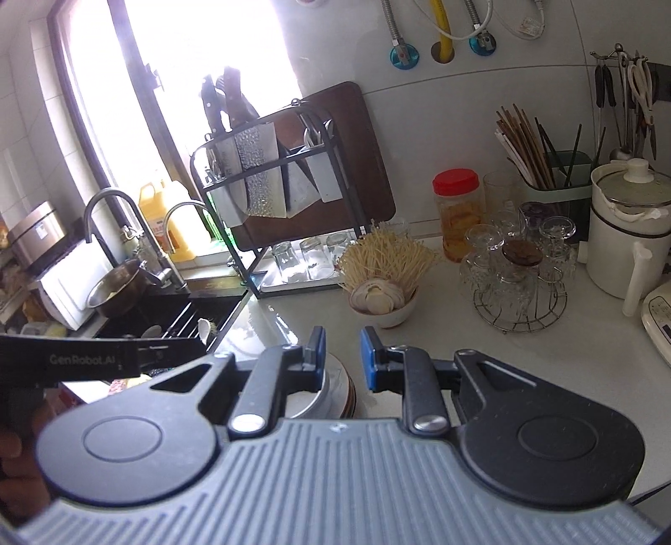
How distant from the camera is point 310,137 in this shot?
0.505 meters

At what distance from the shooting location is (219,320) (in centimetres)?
81.3

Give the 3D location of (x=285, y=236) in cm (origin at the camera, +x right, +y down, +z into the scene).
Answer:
(-12.5, -4.9, 70.6)

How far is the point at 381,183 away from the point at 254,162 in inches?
9.87

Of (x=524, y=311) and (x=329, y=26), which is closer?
(x=524, y=311)

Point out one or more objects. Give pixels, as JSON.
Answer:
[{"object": "metal pot", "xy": [113, 289]}]

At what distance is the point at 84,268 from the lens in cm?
93.7

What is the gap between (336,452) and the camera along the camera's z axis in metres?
0.048

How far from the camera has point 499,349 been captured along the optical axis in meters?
0.400

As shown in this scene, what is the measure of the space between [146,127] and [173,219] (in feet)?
1.274

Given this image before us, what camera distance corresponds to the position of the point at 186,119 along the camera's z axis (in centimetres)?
81.5

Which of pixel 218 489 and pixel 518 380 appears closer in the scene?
pixel 218 489

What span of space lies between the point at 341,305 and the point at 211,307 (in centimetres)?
43.6

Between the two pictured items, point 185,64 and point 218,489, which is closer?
point 218,489

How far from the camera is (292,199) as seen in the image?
1.911 ft

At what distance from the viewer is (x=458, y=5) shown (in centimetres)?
39.2

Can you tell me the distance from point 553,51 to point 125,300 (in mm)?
1387

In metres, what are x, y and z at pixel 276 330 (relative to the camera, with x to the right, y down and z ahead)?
(-0.128, 0.146, 0.604)
